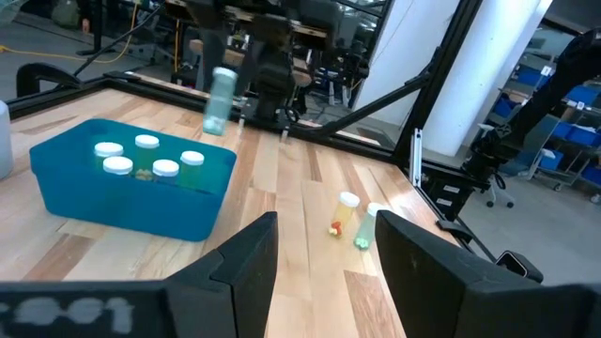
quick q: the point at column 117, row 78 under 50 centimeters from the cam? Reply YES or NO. NO
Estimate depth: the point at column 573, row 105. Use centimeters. 438.2 centimeters
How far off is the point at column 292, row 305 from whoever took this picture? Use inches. 11.8 inches
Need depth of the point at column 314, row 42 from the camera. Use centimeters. 32.3 centimeters
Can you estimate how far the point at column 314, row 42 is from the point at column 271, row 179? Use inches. 10.3 inches
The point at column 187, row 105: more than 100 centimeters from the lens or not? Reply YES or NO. NO
